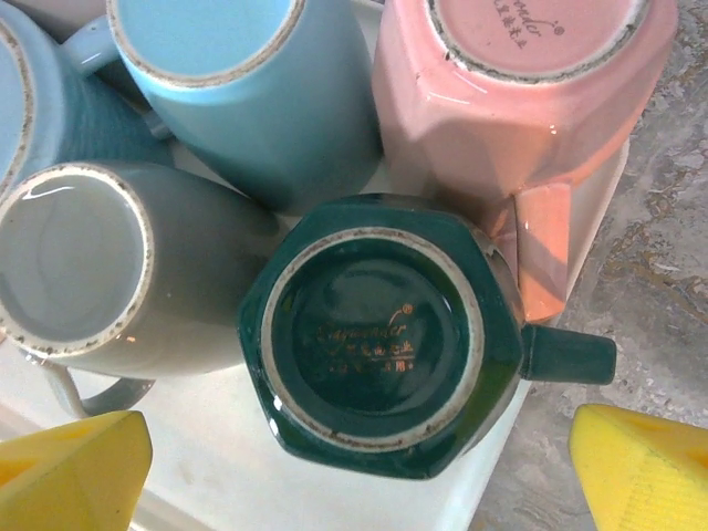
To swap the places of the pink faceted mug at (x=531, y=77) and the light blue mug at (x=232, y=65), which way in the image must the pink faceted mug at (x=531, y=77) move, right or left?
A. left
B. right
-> A
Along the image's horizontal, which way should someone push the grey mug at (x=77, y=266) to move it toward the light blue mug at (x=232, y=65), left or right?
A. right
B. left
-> A
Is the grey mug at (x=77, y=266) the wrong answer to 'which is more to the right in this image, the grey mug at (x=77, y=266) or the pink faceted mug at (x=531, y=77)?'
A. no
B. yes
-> B
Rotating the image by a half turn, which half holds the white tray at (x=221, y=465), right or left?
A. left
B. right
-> B
